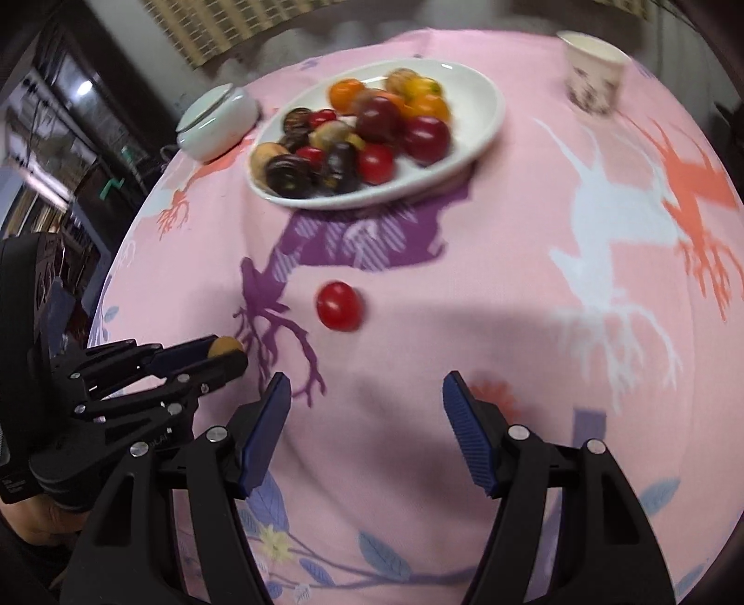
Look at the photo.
(1) Can I get the width of the red tomato located at <340, 306>?
Solution: 2.9 cm
(2) Estimate how far from the lens the white lidded bowl located at <216, 121> is.
Solution: 30.0 cm
(3) Need the farther of the red tomato located at <340, 306> and the white oval plate located at <488, 107> from the camera.
Solution: the white oval plate
